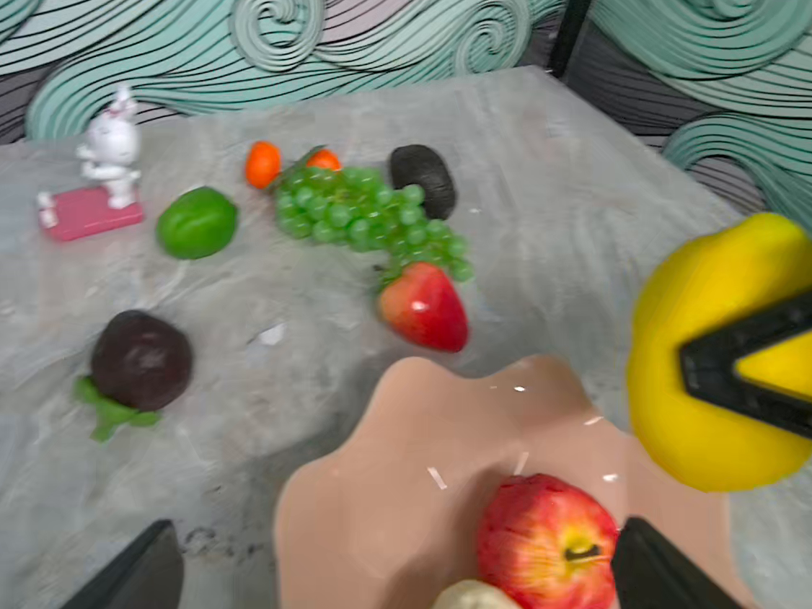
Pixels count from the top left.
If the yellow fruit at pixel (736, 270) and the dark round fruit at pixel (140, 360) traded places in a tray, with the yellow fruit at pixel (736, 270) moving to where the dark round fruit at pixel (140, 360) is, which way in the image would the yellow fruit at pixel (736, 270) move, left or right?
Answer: left
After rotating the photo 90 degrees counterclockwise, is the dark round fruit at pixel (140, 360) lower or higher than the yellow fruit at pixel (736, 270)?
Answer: lower
